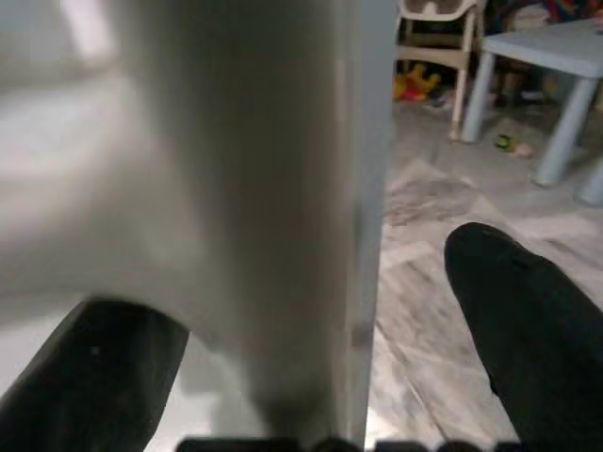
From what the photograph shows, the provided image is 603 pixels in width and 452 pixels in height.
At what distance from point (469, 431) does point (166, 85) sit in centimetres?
92.6

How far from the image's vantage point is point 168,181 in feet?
0.330

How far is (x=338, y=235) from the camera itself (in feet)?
0.351

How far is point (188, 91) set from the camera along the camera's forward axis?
9.6cm

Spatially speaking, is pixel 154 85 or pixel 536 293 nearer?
pixel 536 293

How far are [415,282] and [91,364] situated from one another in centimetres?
112.0

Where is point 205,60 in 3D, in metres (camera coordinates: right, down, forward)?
(-0.024, -0.040, 0.094)

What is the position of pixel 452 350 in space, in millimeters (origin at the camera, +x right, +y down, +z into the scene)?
(360, 308, 941)

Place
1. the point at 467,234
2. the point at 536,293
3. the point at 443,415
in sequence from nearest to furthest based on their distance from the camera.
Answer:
the point at 536,293, the point at 467,234, the point at 443,415

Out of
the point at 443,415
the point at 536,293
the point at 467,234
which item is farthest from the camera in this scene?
the point at 443,415

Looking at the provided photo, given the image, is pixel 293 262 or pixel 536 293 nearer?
pixel 536 293

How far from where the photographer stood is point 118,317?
0.231 feet

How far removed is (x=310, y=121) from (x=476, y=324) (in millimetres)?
62

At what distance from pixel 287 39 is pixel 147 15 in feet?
0.124

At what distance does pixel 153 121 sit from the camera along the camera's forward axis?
0.101 m

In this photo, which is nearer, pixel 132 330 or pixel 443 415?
pixel 132 330

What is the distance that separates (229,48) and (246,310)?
0.219ft

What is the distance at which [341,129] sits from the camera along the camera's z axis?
0.098 metres

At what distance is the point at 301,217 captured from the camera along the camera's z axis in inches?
3.99

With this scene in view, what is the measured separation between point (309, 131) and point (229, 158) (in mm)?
21

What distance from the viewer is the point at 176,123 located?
0.323 feet

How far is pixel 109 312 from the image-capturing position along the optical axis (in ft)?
0.232

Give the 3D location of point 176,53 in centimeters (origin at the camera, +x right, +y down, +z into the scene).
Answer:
(-3.3, -4.4, 9.7)
